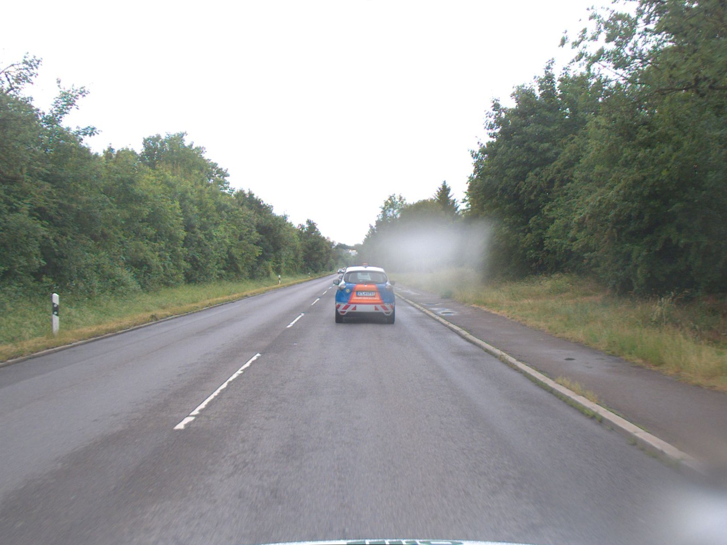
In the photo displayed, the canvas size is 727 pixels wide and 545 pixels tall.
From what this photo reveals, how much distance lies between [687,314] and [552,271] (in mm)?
14253

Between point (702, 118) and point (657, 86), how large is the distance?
4586 mm

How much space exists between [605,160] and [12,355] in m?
19.6

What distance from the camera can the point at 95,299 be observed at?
28.4m

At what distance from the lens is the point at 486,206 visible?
35.6 meters

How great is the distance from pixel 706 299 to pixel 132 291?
23.1 m

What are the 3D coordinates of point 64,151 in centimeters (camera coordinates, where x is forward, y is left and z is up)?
(2624, 1069, 413)

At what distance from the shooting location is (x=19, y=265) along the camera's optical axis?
2185 centimetres

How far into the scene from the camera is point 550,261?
105ft

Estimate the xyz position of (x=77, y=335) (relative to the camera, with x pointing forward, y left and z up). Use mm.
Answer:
(16869, 6565, -1380)

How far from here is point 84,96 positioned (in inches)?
1011

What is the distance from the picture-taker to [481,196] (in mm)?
36724

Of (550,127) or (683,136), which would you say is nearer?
(683,136)

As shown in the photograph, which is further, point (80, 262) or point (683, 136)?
point (80, 262)

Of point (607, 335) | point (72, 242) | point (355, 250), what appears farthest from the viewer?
point (72, 242)

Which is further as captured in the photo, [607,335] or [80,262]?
[80,262]

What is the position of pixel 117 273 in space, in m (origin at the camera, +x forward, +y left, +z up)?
(32.19, 10.79, -0.02)

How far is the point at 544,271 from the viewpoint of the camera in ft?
112

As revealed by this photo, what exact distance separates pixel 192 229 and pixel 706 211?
1419 inches

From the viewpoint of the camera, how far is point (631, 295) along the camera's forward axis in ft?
71.4

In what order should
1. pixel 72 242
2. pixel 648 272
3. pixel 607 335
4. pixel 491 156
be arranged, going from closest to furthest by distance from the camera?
pixel 607 335 → pixel 648 272 → pixel 72 242 → pixel 491 156

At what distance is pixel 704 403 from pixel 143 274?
106 ft

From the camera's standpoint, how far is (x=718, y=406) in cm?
792
